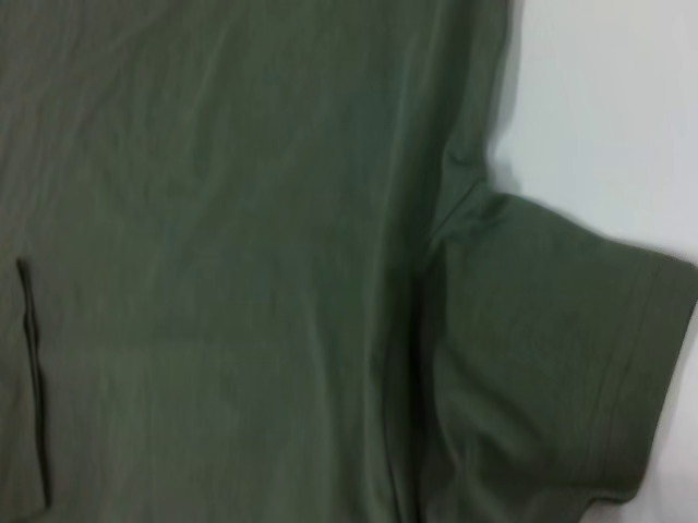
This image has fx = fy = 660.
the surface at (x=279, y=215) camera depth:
344mm
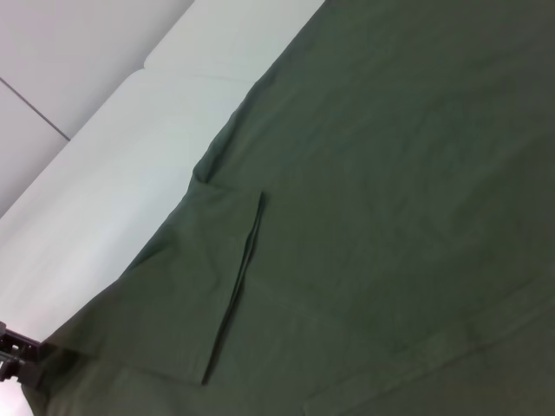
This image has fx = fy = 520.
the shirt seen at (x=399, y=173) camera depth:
430mm
